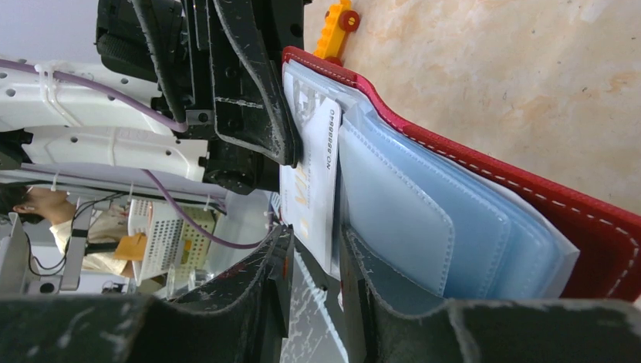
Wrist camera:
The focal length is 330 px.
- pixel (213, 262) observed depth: 87.5 centimetres
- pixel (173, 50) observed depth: 24.7 centimetres
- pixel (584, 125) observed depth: 21.0 centimetres
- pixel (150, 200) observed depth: 78.1 centimetres
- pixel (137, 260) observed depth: 97.4 centimetres
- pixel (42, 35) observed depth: 57.8 centimetres
